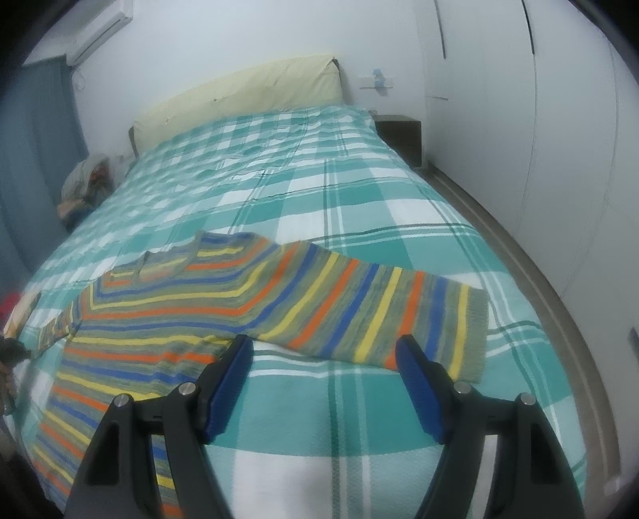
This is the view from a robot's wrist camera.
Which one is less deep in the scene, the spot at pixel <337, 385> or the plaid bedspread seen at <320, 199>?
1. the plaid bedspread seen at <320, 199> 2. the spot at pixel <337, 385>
2
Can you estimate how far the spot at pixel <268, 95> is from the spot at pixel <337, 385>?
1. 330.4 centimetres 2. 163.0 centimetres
2
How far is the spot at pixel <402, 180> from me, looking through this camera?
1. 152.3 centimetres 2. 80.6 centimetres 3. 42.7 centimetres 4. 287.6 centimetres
3
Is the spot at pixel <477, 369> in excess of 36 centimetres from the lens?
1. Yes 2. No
2
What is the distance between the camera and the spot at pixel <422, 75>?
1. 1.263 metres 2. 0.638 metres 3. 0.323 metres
1
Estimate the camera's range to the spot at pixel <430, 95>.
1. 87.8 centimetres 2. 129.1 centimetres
2
